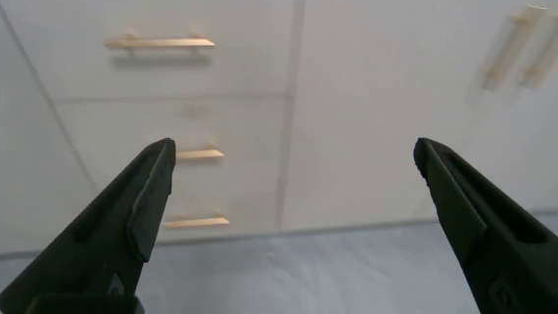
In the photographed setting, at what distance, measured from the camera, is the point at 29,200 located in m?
0.685

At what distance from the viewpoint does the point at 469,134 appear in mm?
795

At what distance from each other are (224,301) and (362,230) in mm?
487

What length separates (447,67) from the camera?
63.4 cm

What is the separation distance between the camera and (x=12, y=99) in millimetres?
516

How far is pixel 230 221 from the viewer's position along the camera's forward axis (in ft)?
2.824

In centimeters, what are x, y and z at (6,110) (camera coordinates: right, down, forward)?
(-45.8, -7.9, 52.8)

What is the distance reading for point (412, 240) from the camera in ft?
3.478

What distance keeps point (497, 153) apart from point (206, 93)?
0.783 meters

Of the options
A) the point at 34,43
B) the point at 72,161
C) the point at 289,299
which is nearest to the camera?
the point at 34,43

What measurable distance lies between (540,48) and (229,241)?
90.3 cm

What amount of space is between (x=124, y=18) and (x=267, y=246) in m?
0.748

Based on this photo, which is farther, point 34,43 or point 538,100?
point 538,100

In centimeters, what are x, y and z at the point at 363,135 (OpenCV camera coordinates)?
(19.1, -4.9, 72.8)

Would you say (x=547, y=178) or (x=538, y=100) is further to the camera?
(x=547, y=178)

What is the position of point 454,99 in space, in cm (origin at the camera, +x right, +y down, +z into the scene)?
(38.3, -12.6, 70.2)

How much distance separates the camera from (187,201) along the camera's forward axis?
0.771 meters

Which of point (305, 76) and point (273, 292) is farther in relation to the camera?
point (273, 292)

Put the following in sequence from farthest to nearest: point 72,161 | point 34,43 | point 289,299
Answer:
point 289,299 → point 72,161 → point 34,43

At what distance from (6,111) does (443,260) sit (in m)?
1.159

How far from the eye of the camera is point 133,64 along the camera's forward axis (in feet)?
1.679

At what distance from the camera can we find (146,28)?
1.571 ft

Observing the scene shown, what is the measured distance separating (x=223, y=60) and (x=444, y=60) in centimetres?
42.2
